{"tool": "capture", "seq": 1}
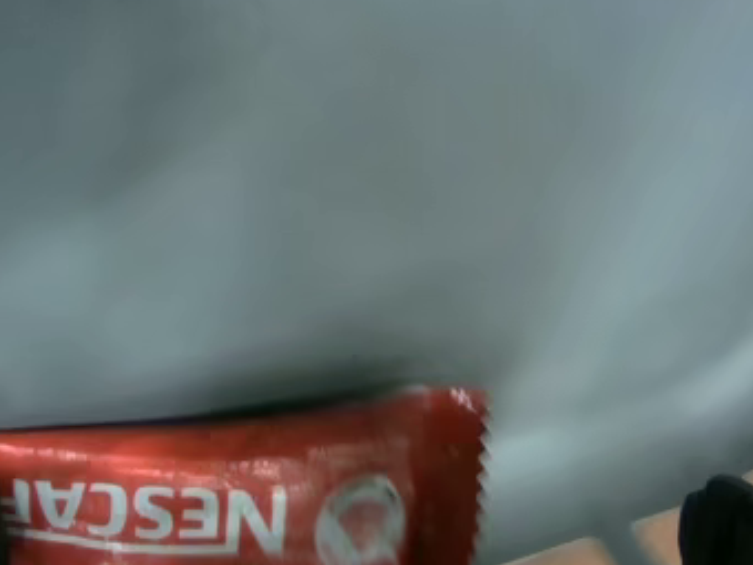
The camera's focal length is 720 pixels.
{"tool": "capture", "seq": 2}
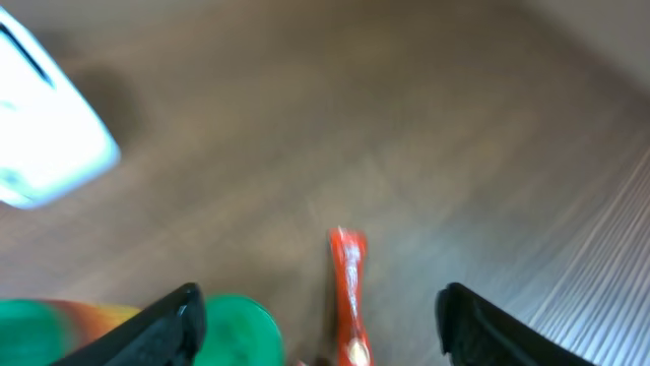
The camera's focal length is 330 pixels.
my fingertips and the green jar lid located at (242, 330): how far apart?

10.1 cm

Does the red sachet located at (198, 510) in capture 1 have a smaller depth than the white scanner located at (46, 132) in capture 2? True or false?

True

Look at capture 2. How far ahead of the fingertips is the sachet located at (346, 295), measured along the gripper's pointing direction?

13.5 cm

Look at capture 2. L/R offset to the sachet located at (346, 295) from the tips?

1.8 cm to the right

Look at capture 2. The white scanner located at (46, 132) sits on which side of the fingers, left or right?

Left

